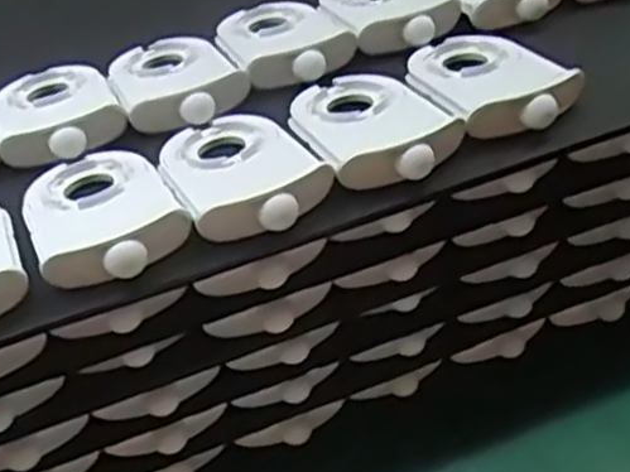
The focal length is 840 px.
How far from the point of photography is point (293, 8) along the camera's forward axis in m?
0.46

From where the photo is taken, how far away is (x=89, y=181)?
363 millimetres

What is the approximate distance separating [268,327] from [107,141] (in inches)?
4.60

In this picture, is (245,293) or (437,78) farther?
(437,78)

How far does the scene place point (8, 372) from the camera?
0.32 metres

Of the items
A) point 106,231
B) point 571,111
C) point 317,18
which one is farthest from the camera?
point 317,18

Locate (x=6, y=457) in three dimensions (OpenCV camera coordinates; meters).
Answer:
(-0.128, 0.092, 0.350)

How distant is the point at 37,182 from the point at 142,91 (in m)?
0.07

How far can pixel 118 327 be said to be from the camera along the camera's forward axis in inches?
12.92

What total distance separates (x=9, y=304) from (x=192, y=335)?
0.261 ft

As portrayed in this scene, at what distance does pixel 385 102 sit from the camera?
1.252 ft

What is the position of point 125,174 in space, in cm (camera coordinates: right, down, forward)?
(-8.1, -2.6, 35.9)

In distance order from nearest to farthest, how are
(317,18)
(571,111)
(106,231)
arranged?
(106,231) < (571,111) < (317,18)

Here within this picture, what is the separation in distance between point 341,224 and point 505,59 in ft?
0.40

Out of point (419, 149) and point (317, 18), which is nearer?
point (419, 149)

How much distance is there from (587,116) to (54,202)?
0.23 metres

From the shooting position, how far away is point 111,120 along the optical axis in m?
0.39

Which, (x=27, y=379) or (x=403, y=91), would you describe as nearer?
(x=27, y=379)

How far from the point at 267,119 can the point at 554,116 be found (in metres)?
0.13

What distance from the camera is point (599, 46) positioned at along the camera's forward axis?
1.337ft

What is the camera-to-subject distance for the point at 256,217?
326 mm

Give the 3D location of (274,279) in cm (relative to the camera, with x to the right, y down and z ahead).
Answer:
(-1.6, 1.8, 33.9)

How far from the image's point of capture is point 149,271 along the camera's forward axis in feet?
1.06
